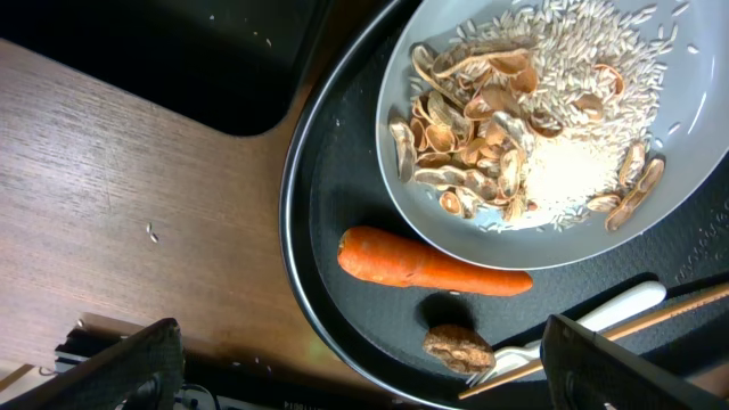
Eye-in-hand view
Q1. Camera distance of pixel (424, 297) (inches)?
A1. 10.5

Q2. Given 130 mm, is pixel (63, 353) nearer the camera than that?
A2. no

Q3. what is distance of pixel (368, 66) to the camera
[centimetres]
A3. 19.1

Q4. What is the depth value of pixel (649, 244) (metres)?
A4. 0.243

